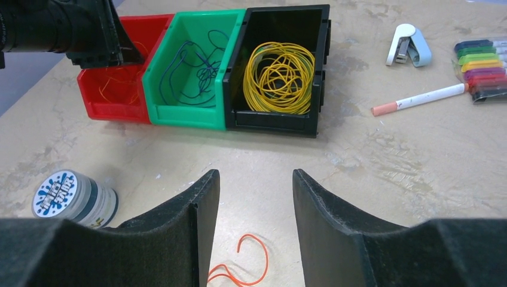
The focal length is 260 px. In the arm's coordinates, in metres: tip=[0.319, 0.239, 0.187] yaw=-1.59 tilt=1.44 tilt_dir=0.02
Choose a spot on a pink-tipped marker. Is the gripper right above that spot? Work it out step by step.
Pink-tipped marker: pixel (458, 89)
Spot straight below the gripper: (290, 237)
Error right in the picture ≈ 0.230 m
Error up in the picture ≈ 0.171 m
Picture right, in the arm's axes = (cos(yaw), sin(yaw)) = (cos(-1.59), sin(-1.59)) = (-0.019, -1.000)
Picture up, in the arm's axes = (-sin(yaw), cos(yaw)) = (1.000, -0.019)
Move = error right × picture right + error up × picture up = 0.230 × (-0.019, -1.000) + 0.171 × (1.000, -0.019) = (0.167, -0.233) m
New position = tip + move = (0.319, 0.239) + (0.167, -0.233) = (0.486, 0.006) m
Length of the move = √(0.167² + (-0.233)²) = 0.287 m
Lined up (within 0.02 m)? 0.287 ≥ 0.02, so no
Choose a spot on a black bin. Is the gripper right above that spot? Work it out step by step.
Black bin: pixel (295, 24)
Spot straight below the gripper: (290, 237)
Error right in the picture ≈ 0.033 m
Error up in the picture ≈ 0.286 m
Picture right, in the arm's axes = (cos(yaw), sin(yaw)) = (cos(-1.59), sin(-1.59)) = (-0.019, -1.000)
Picture up, in the arm's axes = (-sin(yaw), cos(yaw)) = (1.000, -0.019)
Move = error right × picture right + error up × picture up = 0.033 × (-0.019, -1.000) + 0.286 × (1.000, -0.019) = (0.285, -0.038) m
New position = tip + move = (0.319, 0.239) + (0.285, -0.038) = (0.604, 0.201) m
Length of the move = √(0.285² + (-0.038)²) = 0.288 m
Lined up (within 0.02 m)? 0.288 ≥ 0.02, so no
